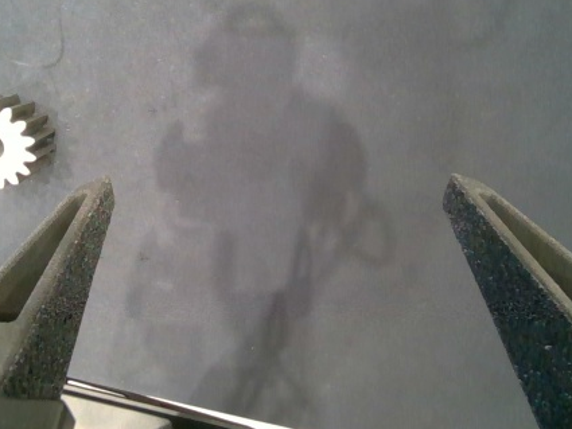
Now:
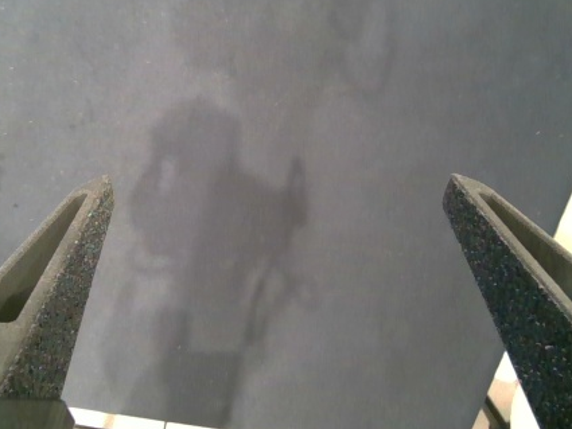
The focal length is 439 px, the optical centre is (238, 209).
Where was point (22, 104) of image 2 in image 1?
[98, 83]
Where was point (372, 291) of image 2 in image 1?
[470, 307]
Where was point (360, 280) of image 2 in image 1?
[458, 295]
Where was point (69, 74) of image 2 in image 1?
[152, 50]
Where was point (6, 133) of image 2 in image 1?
[79, 115]
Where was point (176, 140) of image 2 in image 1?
[270, 131]
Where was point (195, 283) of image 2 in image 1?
[276, 285]
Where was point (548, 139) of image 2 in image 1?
out of view
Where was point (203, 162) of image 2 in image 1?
[298, 157]
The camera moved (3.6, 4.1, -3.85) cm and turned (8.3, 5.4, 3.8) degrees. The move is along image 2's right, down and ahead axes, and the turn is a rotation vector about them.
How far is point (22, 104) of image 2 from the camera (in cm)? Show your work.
In image 1: (98, 83)
Lens distortion: small
Corrected for the turn = (98, 83) rotated by (-8.3, -5.4, -3.8) degrees = (50, 157)
Disparity in y = 157 - 104 = 53 px
Pixels from centre = 157 - 209 = -52 px
Depth = (focal length × move down - pixels from centre × move ahead) / disparity = (439 × 4.1 - (-52) × (-3.85)) / 53 = (1799.9 - 200.2) / 53 = 1599.7 / 53 = 30.2 cm
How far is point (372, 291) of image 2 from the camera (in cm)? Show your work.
In image 1: (470, 307)
Lens distortion: small
Corrected for the turn = (470, 307) rotated by (-8.3, -5.4, -3.8) degrees = (435, 356)
Disparity in y = 356 - 291 = 65 px
Pixels from centre = 356 - 209 = 147 px
Depth = (focal length × move down - pixels from centre × move ahead) / disparity = (439 × 4.1 - 147 × (-3.85)) / 65 = (1799.9 - (-565.95)) / 65 = 2365.85 / 65 = 36.4 cm
